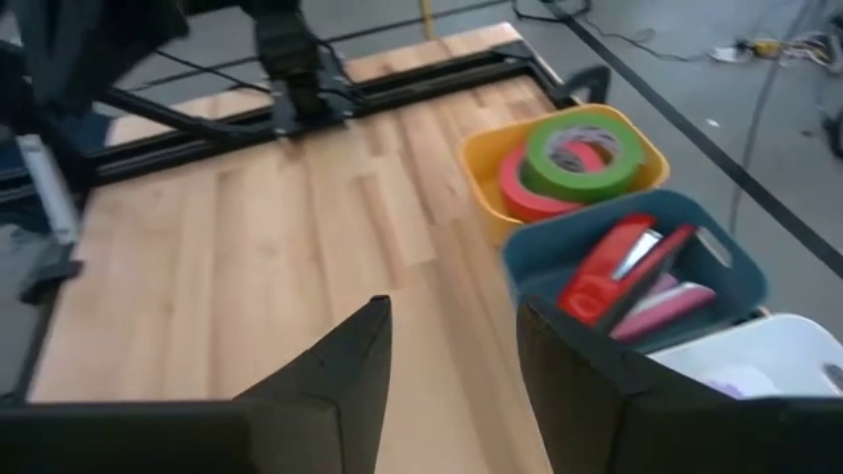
Moving forward 0.5 m, would the gripper's fingertips stop short of the red stapler? Format: JSON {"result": false}
Alignment check: must the blue bin at (548,245) move left or right in the picture to be in line with the fixed gripper? Format: JSON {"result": "left"}
Would the fingers be to the right of the red stapler in this picture? Format: JSON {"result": false}
